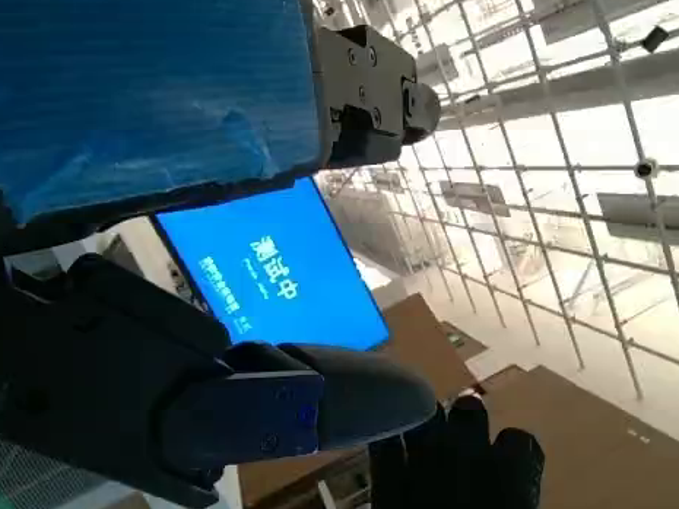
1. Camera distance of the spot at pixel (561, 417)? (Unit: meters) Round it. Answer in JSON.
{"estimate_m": 3.2}
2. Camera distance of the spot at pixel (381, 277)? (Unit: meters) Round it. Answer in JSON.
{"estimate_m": 5.9}
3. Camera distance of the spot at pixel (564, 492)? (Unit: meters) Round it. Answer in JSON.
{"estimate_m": 2.7}
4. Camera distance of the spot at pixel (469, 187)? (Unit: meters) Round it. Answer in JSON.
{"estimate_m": 4.7}
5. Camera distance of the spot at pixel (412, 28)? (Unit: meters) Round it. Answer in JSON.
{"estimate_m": 4.4}
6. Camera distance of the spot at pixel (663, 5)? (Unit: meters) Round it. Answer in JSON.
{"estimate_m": 2.4}
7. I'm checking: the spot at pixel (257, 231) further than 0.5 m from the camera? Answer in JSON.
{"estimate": true}
